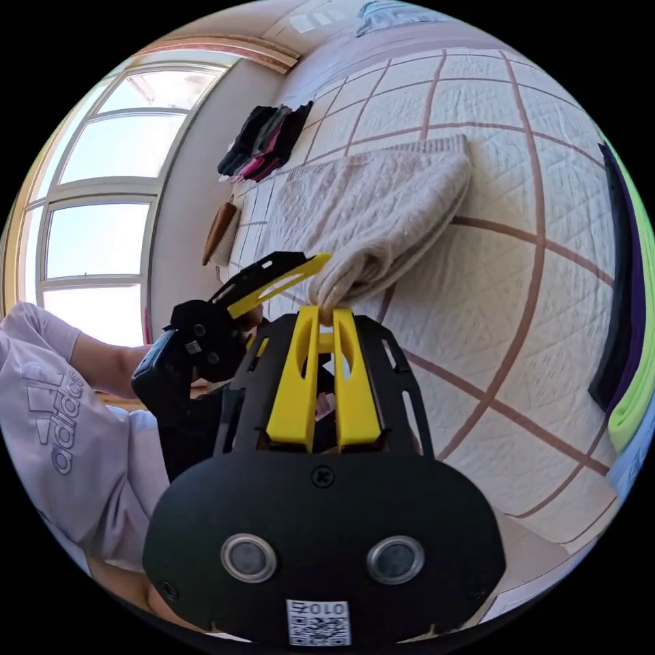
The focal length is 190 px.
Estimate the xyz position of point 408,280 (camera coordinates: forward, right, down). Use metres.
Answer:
(0.233, 0.108, -0.073)

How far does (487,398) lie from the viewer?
160mm

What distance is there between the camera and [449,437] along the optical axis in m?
0.189

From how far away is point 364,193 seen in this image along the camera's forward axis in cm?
24.3

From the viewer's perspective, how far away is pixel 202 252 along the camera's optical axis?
1076mm

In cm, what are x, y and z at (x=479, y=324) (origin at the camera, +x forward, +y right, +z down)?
(16.9, 16.8, -1.2)

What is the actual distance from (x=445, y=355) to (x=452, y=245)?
0.133m

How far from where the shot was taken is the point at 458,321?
0.188 meters

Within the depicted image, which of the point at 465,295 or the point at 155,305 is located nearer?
the point at 465,295

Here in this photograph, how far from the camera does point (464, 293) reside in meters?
0.181

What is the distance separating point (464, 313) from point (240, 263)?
0.812 metres

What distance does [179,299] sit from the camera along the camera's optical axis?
44.06 inches

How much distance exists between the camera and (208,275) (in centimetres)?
117.4

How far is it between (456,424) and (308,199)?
47.5 centimetres

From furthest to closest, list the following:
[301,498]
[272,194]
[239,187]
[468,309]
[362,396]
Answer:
[239,187] > [272,194] > [468,309] > [362,396] > [301,498]

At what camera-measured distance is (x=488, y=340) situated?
16.2 centimetres

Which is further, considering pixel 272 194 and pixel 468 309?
pixel 272 194

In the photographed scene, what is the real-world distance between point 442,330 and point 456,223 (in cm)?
13.5

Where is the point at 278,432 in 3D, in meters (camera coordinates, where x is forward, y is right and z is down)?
(0.061, -0.017, 0.034)

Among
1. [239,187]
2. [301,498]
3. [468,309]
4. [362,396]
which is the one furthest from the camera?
[239,187]

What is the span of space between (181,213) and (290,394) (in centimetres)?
148.0

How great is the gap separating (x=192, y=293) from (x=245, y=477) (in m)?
1.501

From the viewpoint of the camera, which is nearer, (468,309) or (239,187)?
(468,309)
